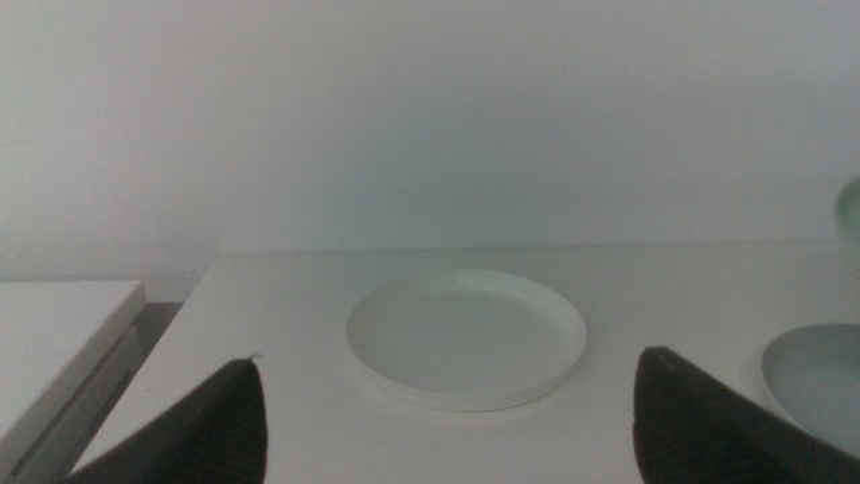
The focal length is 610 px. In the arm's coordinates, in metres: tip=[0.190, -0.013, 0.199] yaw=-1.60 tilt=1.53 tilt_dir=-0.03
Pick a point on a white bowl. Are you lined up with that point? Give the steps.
White bowl: at (466, 334)
Where the gripper would land if lowered vertically: below the image
Offset right in the image ≈ 0.029 m
Offset up in the image ≈ 0.315 m
Image right, in the arm's axes = (cos(yaw), sin(yaw)) = (cos(-1.60), sin(-1.60)) = (-0.029, -1.000)
Image up, in the arm's axes = (-sin(yaw), cos(yaw)) = (1.000, -0.029)
Move = offset right × image right + offset up × image up = 0.029 × (-0.029, -1.000) + 0.315 × (1.000, -0.029) = (0.314, -0.038) m
Goal = tip + move = (0.190, -0.013) + (0.314, -0.038) = (0.504, -0.051) m
Length of the move = √(0.314² + (-0.038)²) = 0.316 m
Lined up (within 0.02 m)? 0.316 ≥ 0.02, so no
